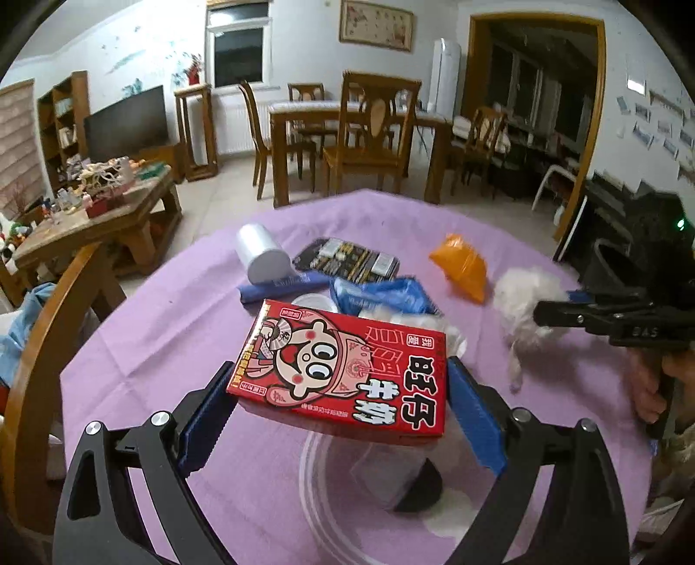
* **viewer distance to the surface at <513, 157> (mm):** 2608
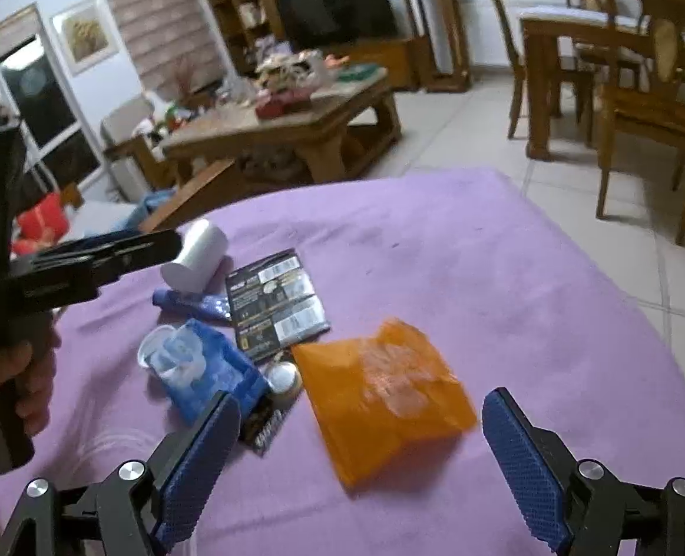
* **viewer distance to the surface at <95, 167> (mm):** 3014
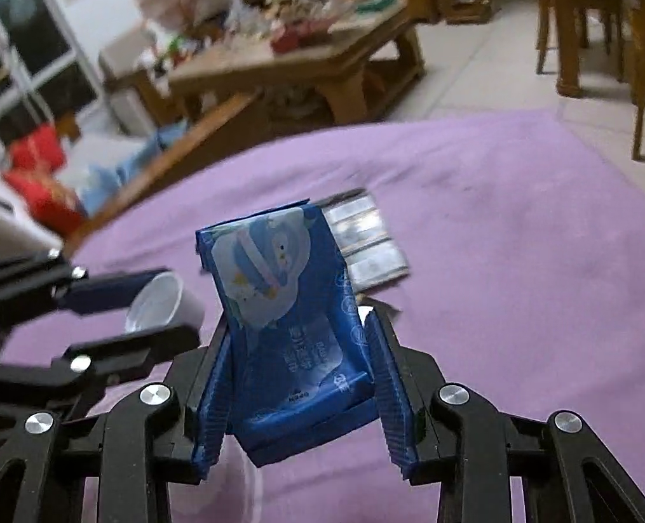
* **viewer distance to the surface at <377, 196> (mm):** 294
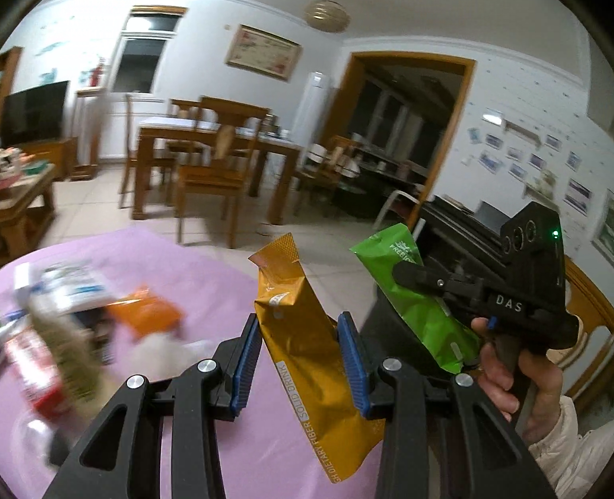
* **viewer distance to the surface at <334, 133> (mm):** 4047
